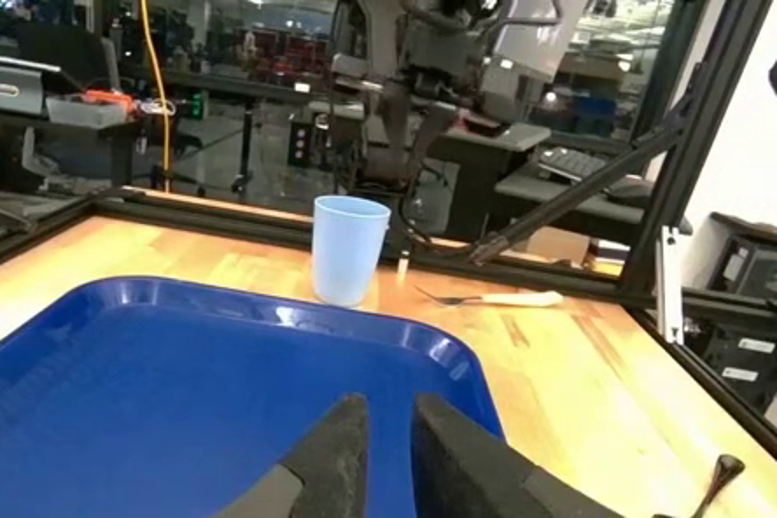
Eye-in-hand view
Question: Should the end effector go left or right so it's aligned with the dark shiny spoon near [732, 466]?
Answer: right

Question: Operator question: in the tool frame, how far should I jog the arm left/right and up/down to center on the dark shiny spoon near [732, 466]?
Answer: 29.7 cm right; 19.9 cm down

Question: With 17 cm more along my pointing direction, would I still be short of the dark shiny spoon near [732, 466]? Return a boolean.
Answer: True

